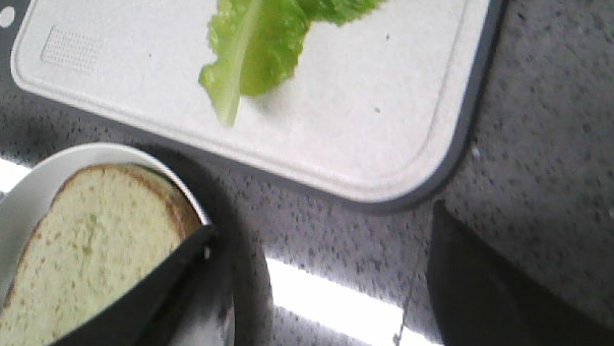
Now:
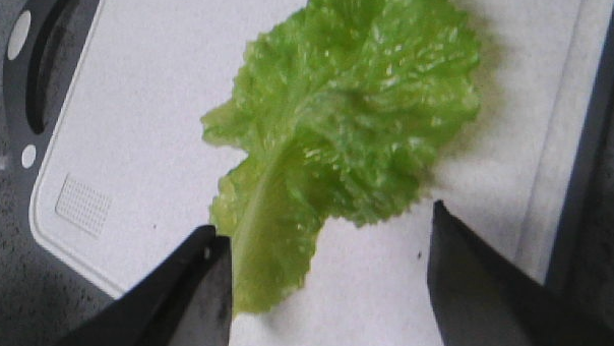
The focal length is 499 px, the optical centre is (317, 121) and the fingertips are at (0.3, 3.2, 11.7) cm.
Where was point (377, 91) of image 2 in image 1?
out of view
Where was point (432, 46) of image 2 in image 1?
out of view
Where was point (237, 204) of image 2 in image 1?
[234, 18]
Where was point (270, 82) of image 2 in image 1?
out of view
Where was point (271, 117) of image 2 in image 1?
out of view
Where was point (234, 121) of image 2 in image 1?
out of view
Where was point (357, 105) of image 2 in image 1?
out of view
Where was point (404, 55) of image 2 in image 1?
out of view
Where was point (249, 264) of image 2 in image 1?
[249, 56]
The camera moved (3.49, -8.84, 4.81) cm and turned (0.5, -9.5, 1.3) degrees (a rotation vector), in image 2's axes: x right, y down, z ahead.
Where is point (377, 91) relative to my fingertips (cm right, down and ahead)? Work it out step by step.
In image 1: out of view, so can't triangulate
Depth by eye ≈ 18.3 cm
Right of the camera = (x - centre x) · depth / focal length = (377 - 317) · 18.3 / 499 = 2.2 cm
Down from the camera = (y - centre y) · depth / focal length = (91 - 121) · 18.3 / 499 = -1.1 cm
From the fingertips = (right, down, depth) - fingertips = (2.2, -1.1, 18.3) - (0.3, 3.2, 11.7) = (1.9, -4.3, 6.6) cm
Between the fingers? no
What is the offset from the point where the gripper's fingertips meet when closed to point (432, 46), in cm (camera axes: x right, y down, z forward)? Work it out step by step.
In image 1: out of view, so can't triangulate
Depth by eye ≈ 17.5 cm
Right of the camera = (x - centre x) · depth / focal length = (432 - 317) · 17.5 / 499 = 4.0 cm
Down from the camera = (y - centre y) · depth / focal length = (46 - 121) · 17.5 / 499 = -2.6 cm
From the fingertips = (right, down, depth) - fingertips = (4.0, -2.6, 17.5) - (0.3, 3.2, 11.7) = (3.7, -5.8, 5.8) cm
Between the fingers? no
